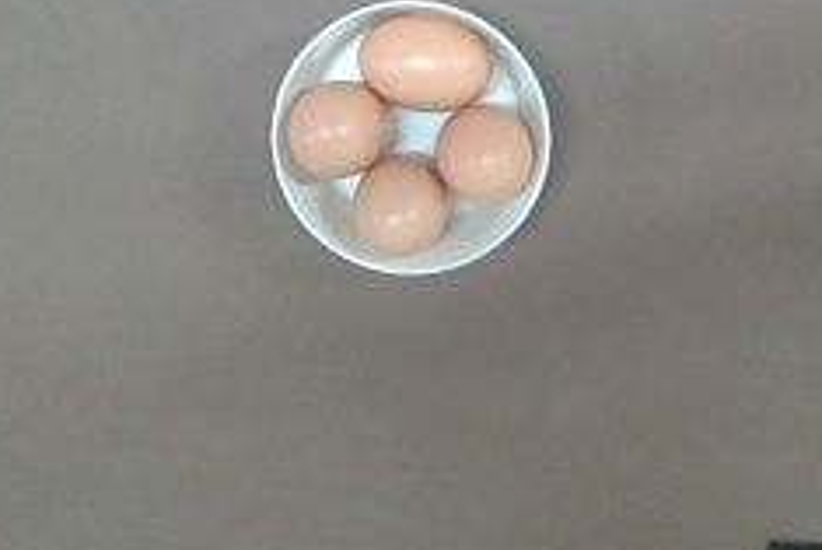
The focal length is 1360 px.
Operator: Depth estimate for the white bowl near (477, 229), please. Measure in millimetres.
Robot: ~584 mm.
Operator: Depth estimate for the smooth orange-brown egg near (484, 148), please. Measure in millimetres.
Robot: ~573 mm.
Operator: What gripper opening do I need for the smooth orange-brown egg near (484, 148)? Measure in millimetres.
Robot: ~41 mm.
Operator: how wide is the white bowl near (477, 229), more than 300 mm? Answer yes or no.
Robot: No.
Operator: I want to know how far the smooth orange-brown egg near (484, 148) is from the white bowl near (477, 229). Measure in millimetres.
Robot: ~37 mm.
